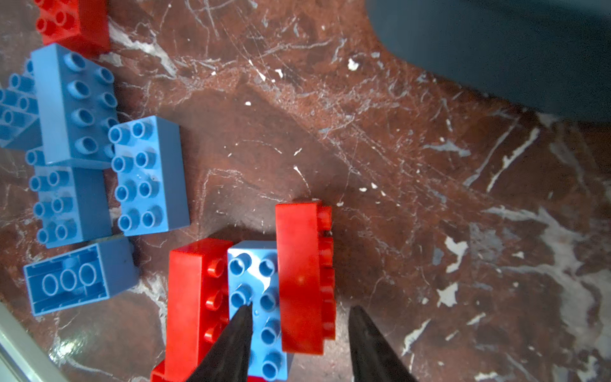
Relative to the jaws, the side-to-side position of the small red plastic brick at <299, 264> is 0.2 centimetres to the right.
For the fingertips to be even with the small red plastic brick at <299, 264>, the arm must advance 1.4 centimetres.
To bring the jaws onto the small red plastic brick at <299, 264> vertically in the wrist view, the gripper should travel 1.5 centimetres up.
